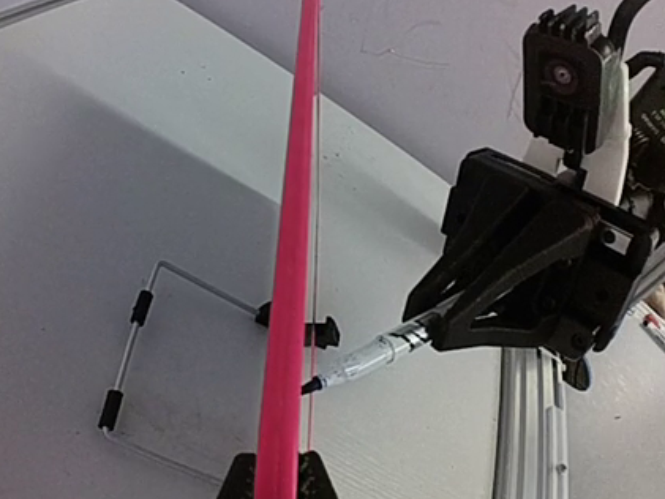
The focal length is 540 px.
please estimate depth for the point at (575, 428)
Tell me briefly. 23.4 inches from the camera.
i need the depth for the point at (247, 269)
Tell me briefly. The depth is 19.1 inches.
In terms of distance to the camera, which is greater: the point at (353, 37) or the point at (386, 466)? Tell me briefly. Probably the point at (353, 37).
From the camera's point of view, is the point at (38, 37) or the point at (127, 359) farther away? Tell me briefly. The point at (38, 37), by depth.
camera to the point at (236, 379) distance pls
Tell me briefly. It's roughly 16.0 inches from the lens.
